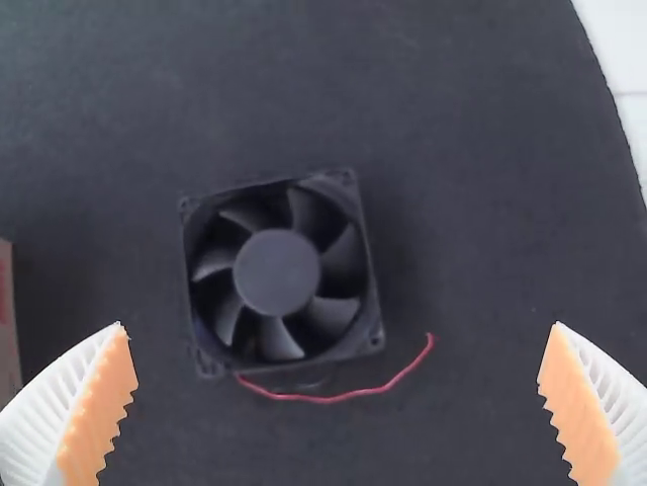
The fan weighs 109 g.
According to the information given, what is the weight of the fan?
The fan weighs 109 g.
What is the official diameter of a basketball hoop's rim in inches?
A basketball hoop's rim is 18 inches in diameter.
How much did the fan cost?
Can't tell from the photo.
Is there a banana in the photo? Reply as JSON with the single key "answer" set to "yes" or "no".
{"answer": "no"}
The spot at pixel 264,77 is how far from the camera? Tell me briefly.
The spot at pixel 264,77 sits about 32.7 centimeters away.
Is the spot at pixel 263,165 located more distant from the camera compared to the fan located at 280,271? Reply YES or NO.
YES
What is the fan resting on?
The fan is resting on a dark surface.
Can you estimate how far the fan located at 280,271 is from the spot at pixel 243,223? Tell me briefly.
About 3.2 centimeters.
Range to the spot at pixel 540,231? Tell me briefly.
It's 30.1 centimeters away.
